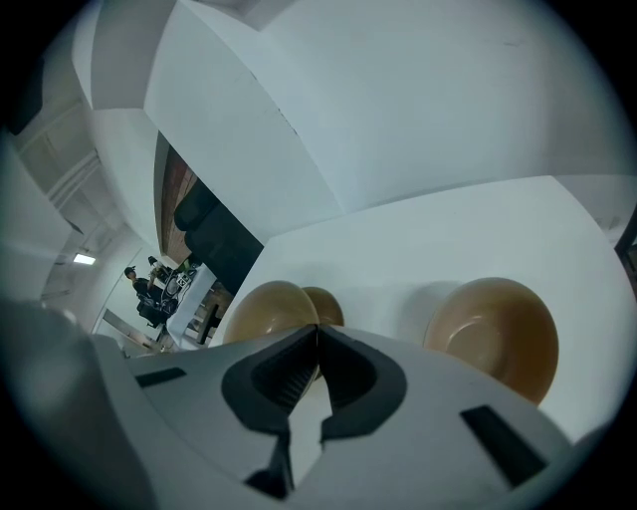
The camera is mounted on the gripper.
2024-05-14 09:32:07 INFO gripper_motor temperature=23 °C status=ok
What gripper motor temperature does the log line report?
The log line reports a gripper motor temperature of 23 °C.
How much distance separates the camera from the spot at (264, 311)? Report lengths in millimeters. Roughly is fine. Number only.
151
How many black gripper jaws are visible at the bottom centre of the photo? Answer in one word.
Two
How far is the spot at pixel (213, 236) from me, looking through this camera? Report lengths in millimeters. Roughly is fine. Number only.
706
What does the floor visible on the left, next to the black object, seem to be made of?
It seems to be made of wood.
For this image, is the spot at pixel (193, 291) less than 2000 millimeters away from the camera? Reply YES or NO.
YES.
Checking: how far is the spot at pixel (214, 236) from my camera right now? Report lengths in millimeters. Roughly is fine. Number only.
705
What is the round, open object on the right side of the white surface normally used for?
Holding food
